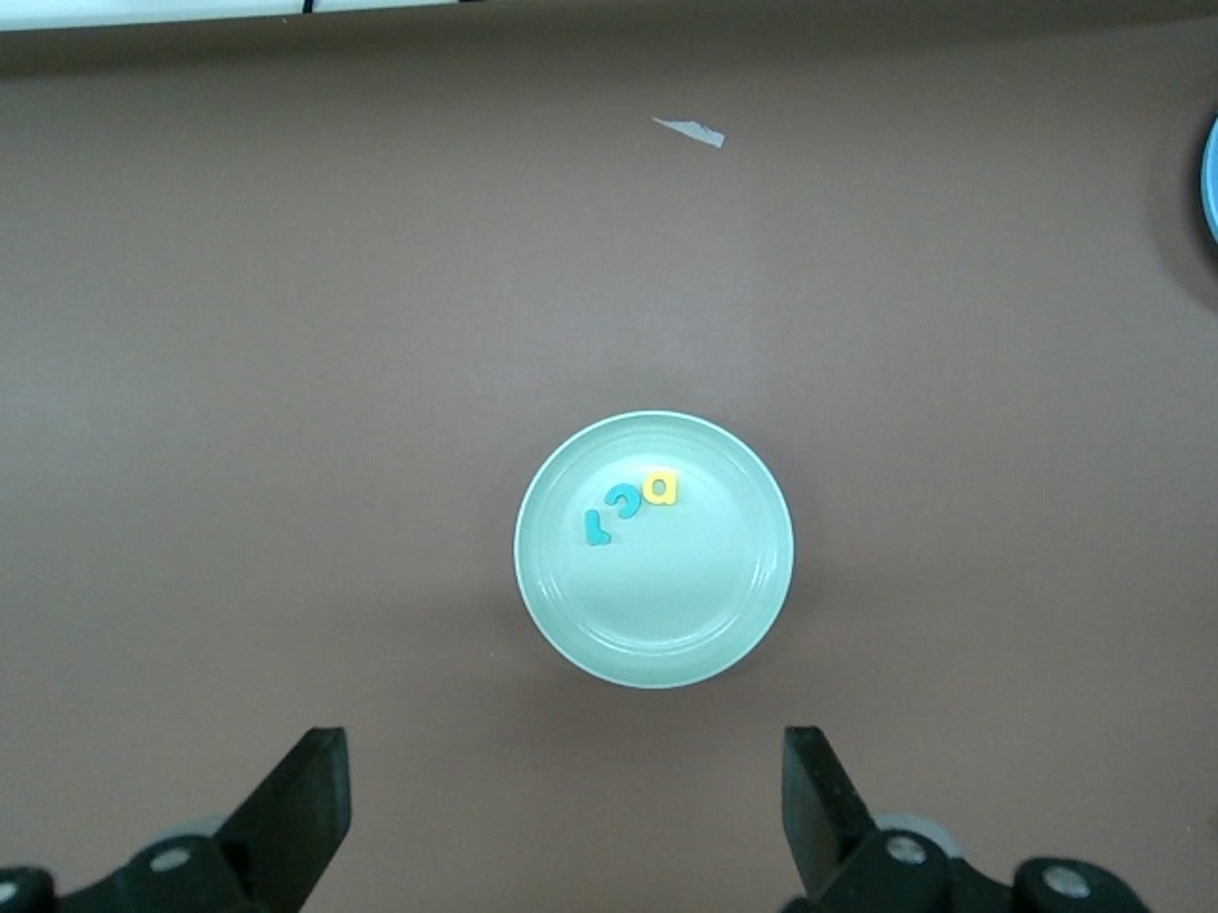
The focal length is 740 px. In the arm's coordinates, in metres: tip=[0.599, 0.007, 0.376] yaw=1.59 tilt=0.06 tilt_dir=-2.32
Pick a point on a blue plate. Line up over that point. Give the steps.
Blue plate: pixel (653, 524)
Going straight down, the gripper lands at: (622, 524)
Gap right in the picture: about 0.023 m
Gap up in the picture: about 0.000 m
Picture right, in the arm's axes = (cos(yaw), sin(yaw)) = (cos(1.59), sin(1.59)) = (-0.019, 1.000)
Picture up, in the arm's axes = (-sin(yaw), cos(yaw)) = (-1.000, -0.019)
Move = gap right * picture right + gap up * picture up = 0.023 * (-0.019, 1.000) + 0.000 * (-1.000, -0.019) = (0.000, 0.023) m
Goal = tip + move = (0.599, 0.007) + (0.000, 0.023) = (0.599, 0.030) m
Length of the move = sqrt(0.000^2 + 0.023^2) = 0.023 m
Already lined up (within 0.02 m)? 0.023 >= 0.02, so no
